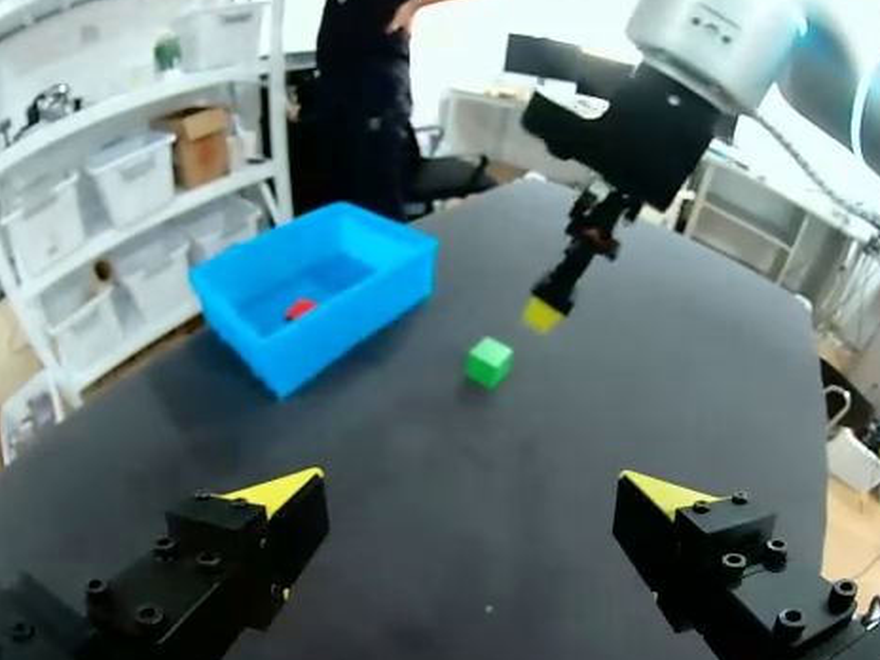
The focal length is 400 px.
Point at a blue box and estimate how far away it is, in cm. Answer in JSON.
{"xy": [304, 349], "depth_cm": 32.7}
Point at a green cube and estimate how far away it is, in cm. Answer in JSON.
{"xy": [490, 363], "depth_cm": 35.6}
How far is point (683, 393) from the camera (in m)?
0.39
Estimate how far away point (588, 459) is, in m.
0.32
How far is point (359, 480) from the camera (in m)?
0.28
